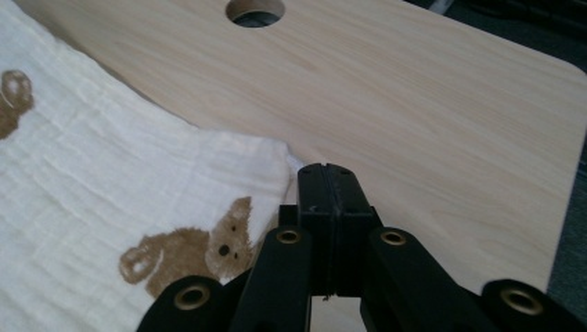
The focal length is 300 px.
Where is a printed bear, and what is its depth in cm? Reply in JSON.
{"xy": [188, 252], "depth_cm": 15.3}
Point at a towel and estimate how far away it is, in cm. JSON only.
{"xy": [141, 195], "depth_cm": 16.9}
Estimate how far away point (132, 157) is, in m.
0.181
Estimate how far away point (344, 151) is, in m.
0.184
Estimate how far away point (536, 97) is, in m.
0.205
